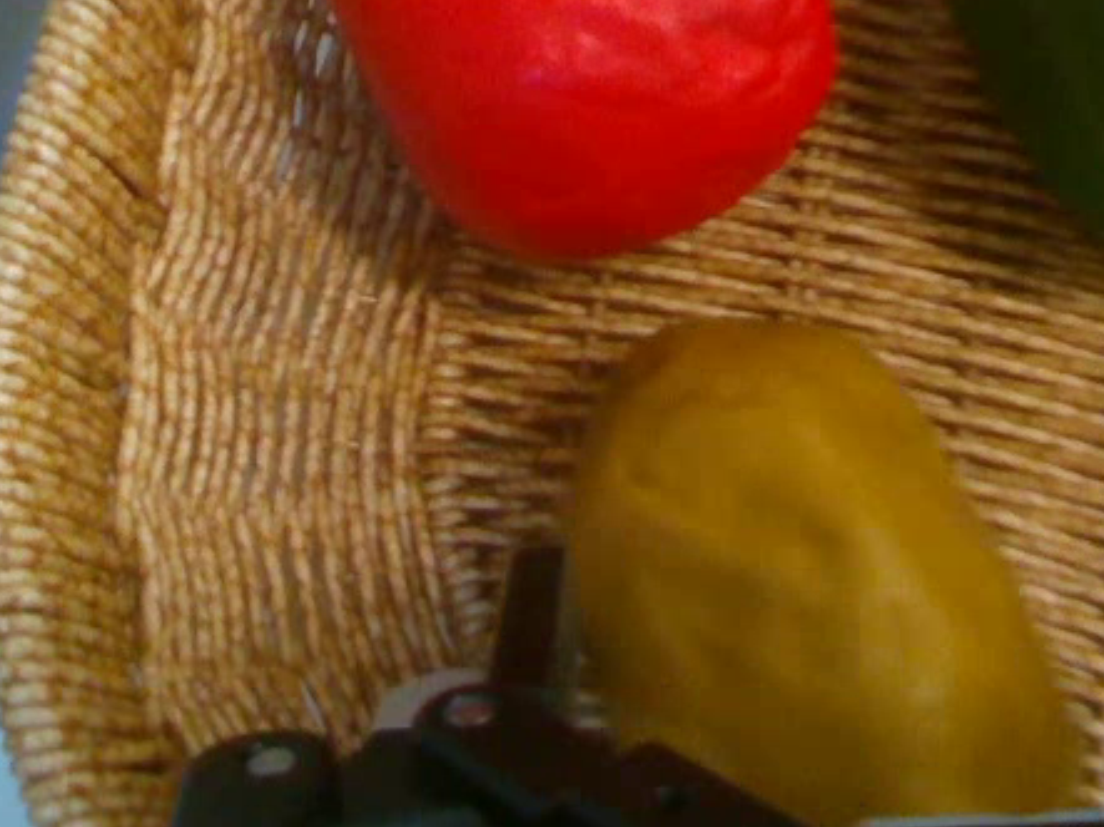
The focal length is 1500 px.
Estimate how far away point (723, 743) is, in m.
0.188
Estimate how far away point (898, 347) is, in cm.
25.3
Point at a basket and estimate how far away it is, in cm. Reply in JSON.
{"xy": [275, 414], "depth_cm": 23.7}
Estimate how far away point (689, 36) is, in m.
0.205
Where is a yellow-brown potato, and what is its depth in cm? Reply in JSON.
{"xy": [806, 616], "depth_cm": 18.5}
